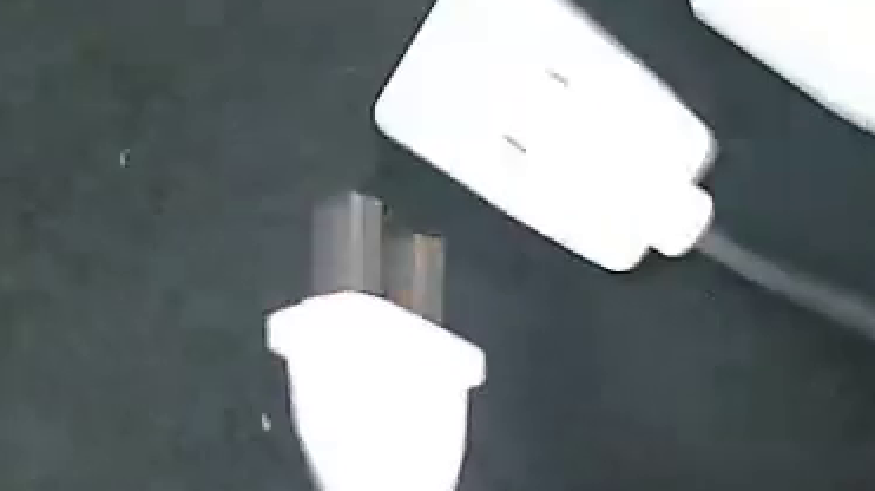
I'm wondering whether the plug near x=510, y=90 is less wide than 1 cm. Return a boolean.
false
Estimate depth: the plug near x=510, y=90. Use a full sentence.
The camera is separated from the plug near x=510, y=90 by 16.8 cm.
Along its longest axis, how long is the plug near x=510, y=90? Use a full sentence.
Physically, the plug near x=510, y=90 is about 5.9 cm in length.
